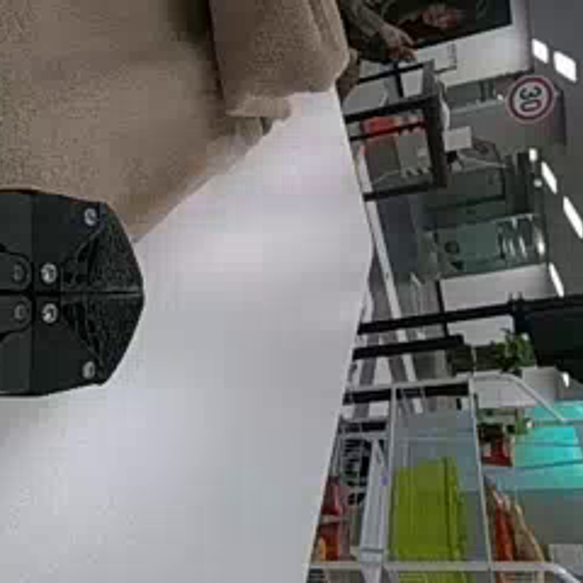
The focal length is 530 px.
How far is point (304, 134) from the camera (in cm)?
67.7
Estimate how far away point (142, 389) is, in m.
0.288
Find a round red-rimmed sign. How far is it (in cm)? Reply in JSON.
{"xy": [530, 100], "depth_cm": 539.3}
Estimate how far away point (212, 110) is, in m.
0.358
